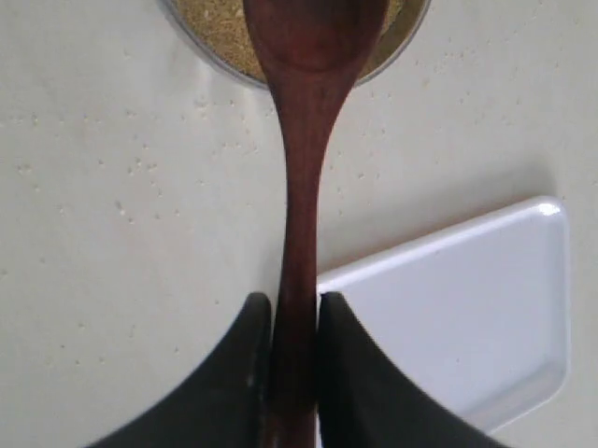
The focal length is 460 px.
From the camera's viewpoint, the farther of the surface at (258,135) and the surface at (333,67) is the surface at (258,135).
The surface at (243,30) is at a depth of twenty-one centimetres.
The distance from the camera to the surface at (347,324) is ten centimetres.
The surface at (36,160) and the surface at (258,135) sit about twelve centimetres from each other.
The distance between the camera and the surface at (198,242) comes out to twenty-seven centimetres.
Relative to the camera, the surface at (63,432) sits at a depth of twenty-six centimetres.
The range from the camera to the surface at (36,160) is twenty-three centimetres.
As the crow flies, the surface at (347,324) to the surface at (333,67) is six centimetres.
